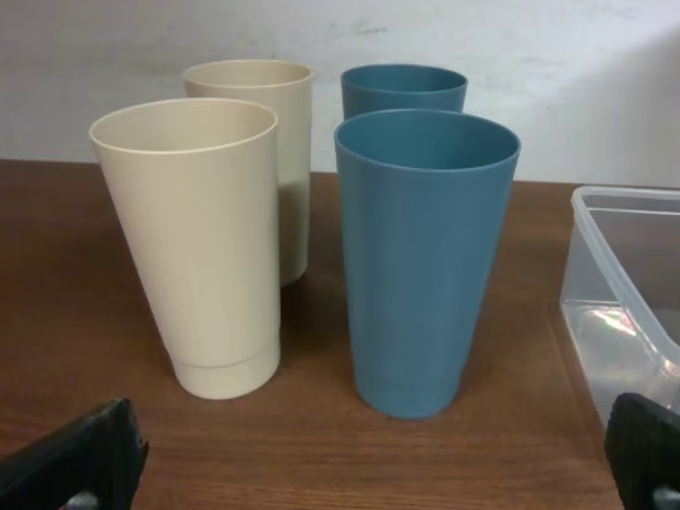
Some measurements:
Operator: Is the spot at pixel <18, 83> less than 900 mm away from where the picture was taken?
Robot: yes
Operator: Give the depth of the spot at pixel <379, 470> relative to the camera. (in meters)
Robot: Maybe 0.267 m.
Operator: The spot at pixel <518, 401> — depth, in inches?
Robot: The depth is 12.0 in.
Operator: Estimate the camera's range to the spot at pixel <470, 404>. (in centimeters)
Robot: It's 30.5 cm away.
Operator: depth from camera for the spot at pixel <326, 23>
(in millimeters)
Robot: The spot at pixel <326, 23> sits about 538 mm away.
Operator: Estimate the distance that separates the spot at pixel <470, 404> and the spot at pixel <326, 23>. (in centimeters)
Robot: Just about 43.3 cm.
